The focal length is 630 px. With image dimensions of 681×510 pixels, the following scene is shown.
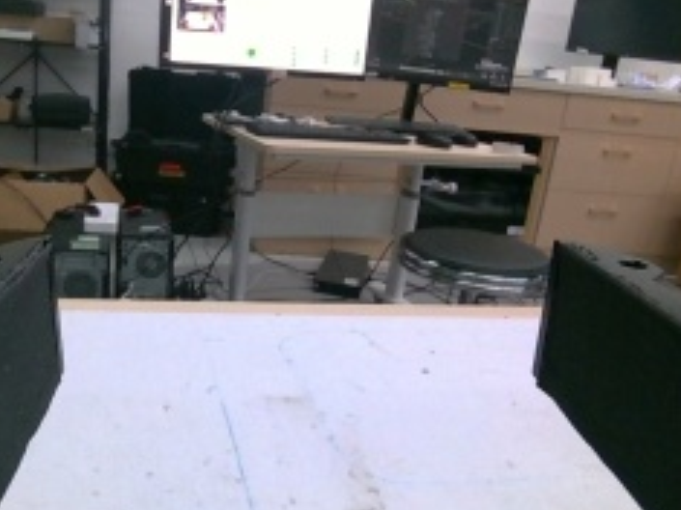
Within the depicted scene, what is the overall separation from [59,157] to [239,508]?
3058mm

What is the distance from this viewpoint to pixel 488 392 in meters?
0.43

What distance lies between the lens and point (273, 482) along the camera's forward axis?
30.1cm

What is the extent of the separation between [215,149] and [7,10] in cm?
113.6

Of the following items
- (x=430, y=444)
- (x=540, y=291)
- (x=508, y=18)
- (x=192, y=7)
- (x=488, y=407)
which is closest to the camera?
(x=430, y=444)

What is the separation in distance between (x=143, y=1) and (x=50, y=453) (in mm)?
2976

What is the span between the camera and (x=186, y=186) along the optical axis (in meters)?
2.81

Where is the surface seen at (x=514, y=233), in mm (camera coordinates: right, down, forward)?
(794, -104, 3126)

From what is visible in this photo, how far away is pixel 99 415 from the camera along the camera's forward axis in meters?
0.33

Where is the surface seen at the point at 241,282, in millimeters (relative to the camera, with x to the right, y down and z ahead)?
(-317, 87, 1972)

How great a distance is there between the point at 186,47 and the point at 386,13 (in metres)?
0.63

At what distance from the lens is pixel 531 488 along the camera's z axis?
0.33m

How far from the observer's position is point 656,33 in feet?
10.82

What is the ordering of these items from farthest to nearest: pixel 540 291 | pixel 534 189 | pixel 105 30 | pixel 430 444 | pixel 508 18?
pixel 534 189 → pixel 105 30 → pixel 508 18 → pixel 540 291 → pixel 430 444

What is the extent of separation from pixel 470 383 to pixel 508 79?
1778 millimetres

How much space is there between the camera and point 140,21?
2870 mm

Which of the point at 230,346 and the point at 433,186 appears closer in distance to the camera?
the point at 230,346

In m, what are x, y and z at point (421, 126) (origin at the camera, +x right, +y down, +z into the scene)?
(0.241, -0.402, 2.017)

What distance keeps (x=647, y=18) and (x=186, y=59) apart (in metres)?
2.54

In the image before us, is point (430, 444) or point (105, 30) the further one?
point (105, 30)

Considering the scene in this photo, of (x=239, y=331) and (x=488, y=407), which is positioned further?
(x=239, y=331)

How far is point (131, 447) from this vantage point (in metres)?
0.31

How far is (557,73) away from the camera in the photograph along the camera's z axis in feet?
10.15
